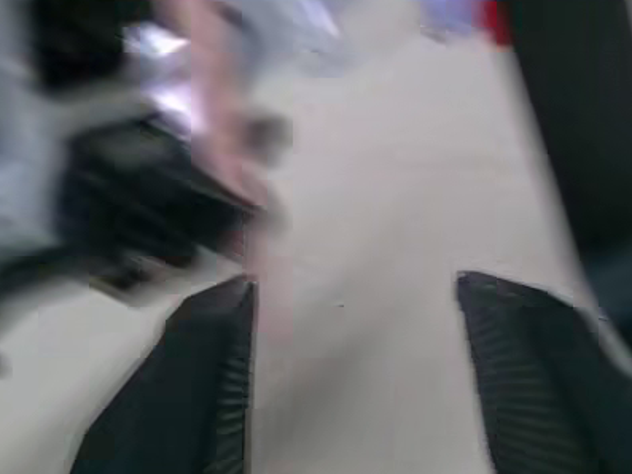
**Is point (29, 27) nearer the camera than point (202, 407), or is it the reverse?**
point (202, 407)

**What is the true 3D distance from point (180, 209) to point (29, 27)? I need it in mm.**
roughly 76 mm

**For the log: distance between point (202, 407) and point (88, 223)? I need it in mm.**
roughly 159 mm

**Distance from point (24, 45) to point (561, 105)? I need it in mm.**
roughly 191 mm

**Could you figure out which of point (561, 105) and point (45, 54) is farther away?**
point (561, 105)

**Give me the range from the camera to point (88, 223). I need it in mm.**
roughly 207 mm

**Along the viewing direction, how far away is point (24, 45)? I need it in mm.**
roughly 200 mm

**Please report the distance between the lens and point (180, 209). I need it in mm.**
roughly 213 mm

